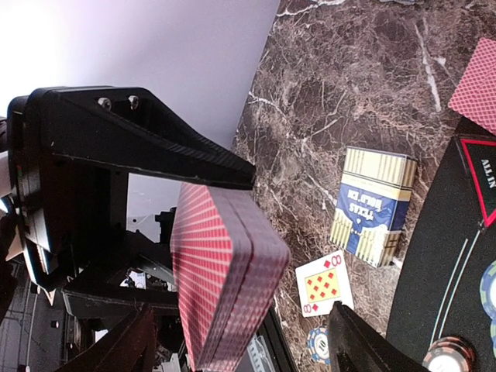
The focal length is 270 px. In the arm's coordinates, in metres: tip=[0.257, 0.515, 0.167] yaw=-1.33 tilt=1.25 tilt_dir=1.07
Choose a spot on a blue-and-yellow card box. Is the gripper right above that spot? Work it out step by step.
Blue-and-yellow card box: pixel (377, 178)
Spot straight below the gripper: (241, 321)
Error right in the image ≈ -0.030 m, ignoring height (the point only appears right of the landing spot because of the viewpoint)
Error up in the image ≈ 0.080 m
Image right, in the arm's axes = (cos(yaw), sin(yaw)) = (cos(-1.33), sin(-1.33)) = (0.238, -0.971)
Image up, in the arm's axes = (-sin(yaw), cos(yaw)) = (0.971, 0.238)
Move = error right × image right + error up × image up = -0.030 × (0.238, -0.971) + 0.080 × (0.971, 0.238) = (0.071, 0.048) m
Goal = tip + move = (0.257, 0.515) + (0.071, 0.048) = (0.328, 0.563) m
Length of the move = √(0.071² + 0.048²) = 0.086 m
Lined up (within 0.02 m)? 0.086 ≥ 0.02, so no
